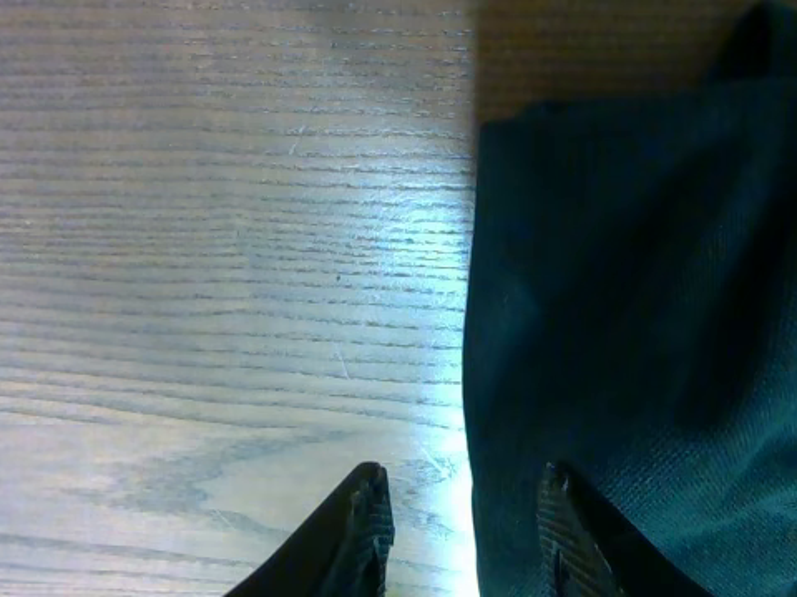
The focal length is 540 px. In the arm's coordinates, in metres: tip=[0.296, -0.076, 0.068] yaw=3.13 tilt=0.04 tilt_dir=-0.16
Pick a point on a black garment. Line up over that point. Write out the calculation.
Black garment: pixel (729, 317)
Where the gripper would land: (466, 398)
Error right in the image ≈ 0.051 m
Error up in the image ≈ 0.024 m
Image right, in the arm's axes = (cos(yaw), sin(yaw)) = (cos(3.13), sin(3.13)) = (-1.000, 0.012)
Image up, in the arm's axes = (-sin(yaw), cos(yaw)) = (-0.012, -1.000)
Move = error right × image right + error up × image up = 0.051 × (-1.000, 0.012) + 0.024 × (-0.012, -1.000) = (-0.051, -0.023) m
Target = tip + move = (0.296, -0.076) + (-0.051, -0.023) = (0.245, -0.099) m
Distance to move = √((-0.051)² + (-0.023)²) = 0.056 m
Lined up to begin with (within 0.02 m)? 0.056 ≥ 0.02, so no
